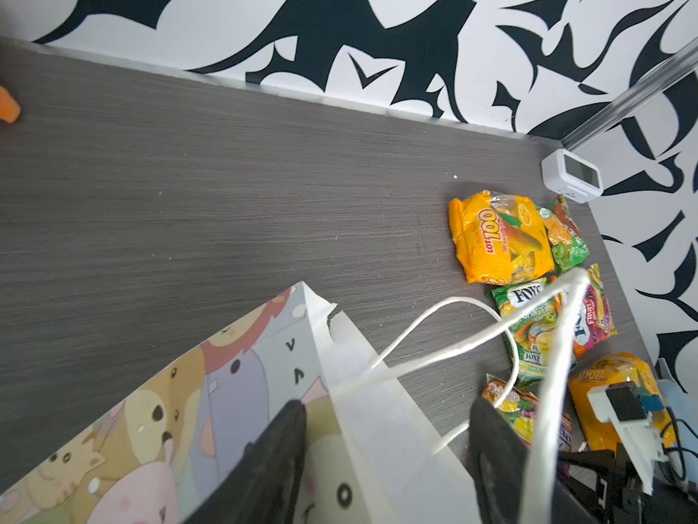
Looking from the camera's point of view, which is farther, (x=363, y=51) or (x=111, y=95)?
(x=363, y=51)

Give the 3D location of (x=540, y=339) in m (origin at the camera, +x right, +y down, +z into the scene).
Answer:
(0.297, 0.111, 0.421)

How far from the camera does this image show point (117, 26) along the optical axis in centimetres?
37.9

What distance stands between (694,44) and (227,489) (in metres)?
0.908

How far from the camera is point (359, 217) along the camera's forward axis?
0.427 metres

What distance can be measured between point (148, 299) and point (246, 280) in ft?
0.295

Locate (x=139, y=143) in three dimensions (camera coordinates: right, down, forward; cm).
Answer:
(-23.7, -12.9, 36.7)

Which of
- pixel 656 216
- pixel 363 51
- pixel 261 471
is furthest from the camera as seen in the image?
pixel 656 216

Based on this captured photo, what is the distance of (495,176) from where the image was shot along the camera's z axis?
1.805 feet

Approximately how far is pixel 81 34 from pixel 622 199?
1000 millimetres

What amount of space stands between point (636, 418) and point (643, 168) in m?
0.583

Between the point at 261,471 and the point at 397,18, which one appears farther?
the point at 397,18

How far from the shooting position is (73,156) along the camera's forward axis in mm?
343

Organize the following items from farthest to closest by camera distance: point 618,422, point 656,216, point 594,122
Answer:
1. point 594,122
2. point 656,216
3. point 618,422

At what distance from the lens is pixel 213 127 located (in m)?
0.400

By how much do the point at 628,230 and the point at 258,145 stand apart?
80.8cm

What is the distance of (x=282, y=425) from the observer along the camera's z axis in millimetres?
82

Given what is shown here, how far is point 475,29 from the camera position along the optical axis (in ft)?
1.375

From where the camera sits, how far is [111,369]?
0.300m

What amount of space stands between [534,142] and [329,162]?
52.2 cm

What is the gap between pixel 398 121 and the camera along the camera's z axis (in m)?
0.509

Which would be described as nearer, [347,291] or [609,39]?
[347,291]

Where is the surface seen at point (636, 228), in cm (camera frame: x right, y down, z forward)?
(66.3, -7.1, 59.3)
